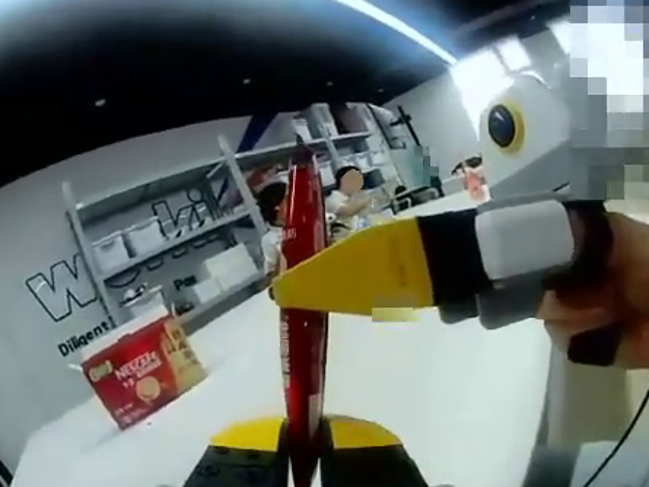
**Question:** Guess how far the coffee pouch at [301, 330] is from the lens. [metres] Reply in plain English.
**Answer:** The distance between the lens and the coffee pouch at [301, 330] is 0.09 m.

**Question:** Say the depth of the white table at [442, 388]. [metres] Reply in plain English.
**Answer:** Along the camera's viewing axis, the white table at [442, 388] is 0.29 m out.

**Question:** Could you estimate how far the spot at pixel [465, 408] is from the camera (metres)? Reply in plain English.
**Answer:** The distance from the camera to the spot at pixel [465, 408] is 0.24 m.

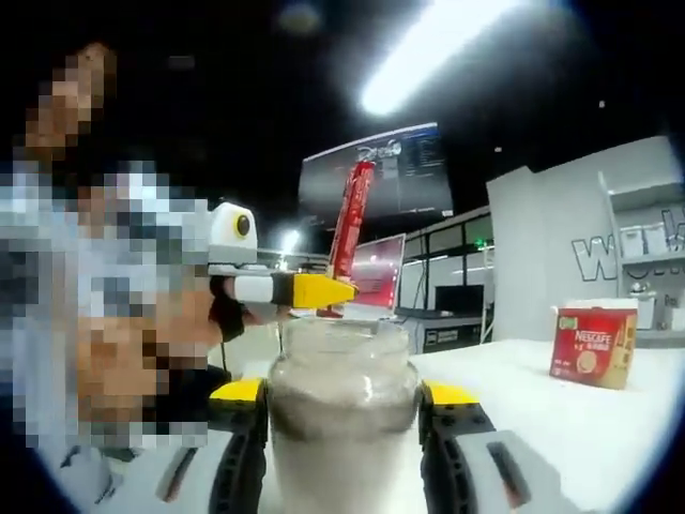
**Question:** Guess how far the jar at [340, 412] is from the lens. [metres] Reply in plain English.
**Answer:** The distance between the lens and the jar at [340, 412] is 0.07 m.

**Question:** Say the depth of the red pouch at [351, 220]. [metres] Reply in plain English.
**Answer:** Along the camera's viewing axis, the red pouch at [351, 220] is 0.19 m out.

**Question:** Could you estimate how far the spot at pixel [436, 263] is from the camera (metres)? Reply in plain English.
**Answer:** The distance from the camera to the spot at pixel [436, 263] is 4.33 m.

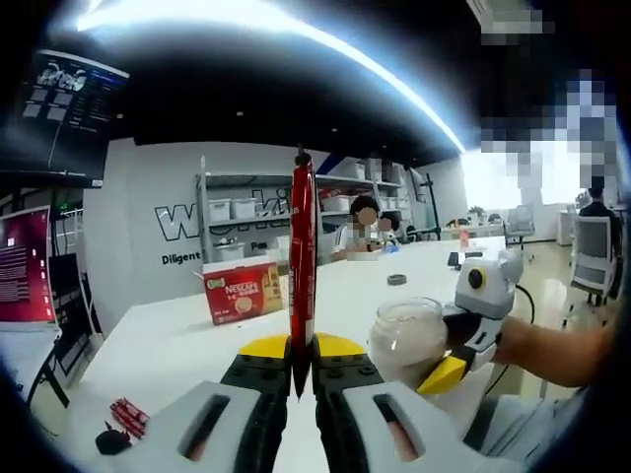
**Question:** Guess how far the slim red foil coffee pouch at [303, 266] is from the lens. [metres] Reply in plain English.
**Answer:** The distance between the lens and the slim red foil coffee pouch at [303, 266] is 0.10 m.

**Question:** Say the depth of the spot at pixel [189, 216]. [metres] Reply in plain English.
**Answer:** Along the camera's viewing axis, the spot at pixel [189, 216] is 2.45 m out.

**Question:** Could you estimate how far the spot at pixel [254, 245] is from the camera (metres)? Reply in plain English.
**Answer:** The distance from the camera to the spot at pixel [254, 245] is 2.96 m.

